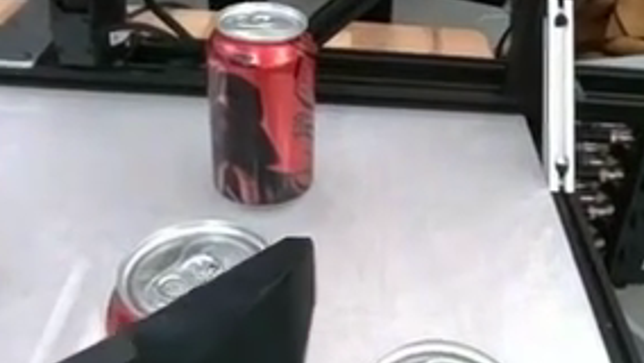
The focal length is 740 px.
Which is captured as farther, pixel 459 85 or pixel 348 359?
pixel 459 85

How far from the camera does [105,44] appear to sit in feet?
1.982

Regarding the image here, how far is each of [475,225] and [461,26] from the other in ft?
1.053

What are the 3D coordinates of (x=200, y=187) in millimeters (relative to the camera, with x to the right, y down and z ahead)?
(-78, 3, 513)

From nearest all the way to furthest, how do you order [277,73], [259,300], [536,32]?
[259,300]
[277,73]
[536,32]

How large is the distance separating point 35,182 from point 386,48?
12.79 inches

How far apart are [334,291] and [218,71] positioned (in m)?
0.147

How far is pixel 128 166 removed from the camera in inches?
20.88

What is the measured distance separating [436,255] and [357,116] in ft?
0.566

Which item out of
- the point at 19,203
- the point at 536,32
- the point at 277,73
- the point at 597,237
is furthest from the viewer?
the point at 597,237

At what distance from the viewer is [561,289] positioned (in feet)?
1.423

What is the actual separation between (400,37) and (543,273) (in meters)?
0.335

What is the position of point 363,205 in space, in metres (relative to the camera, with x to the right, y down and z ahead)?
(0.030, 0.016, 0.500)

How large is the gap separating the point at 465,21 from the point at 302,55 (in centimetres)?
40.9

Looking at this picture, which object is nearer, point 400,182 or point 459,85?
point 400,182

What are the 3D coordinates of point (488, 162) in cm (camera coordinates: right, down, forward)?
(12.7, -1.5, 54.7)

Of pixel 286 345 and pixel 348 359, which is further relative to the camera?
pixel 348 359

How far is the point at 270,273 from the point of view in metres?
0.093

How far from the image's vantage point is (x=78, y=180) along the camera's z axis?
517mm

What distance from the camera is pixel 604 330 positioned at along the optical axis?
41.2 cm

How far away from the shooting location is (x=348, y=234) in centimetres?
47.5

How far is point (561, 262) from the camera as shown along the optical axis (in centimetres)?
45.5

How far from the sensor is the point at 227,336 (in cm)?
7.8
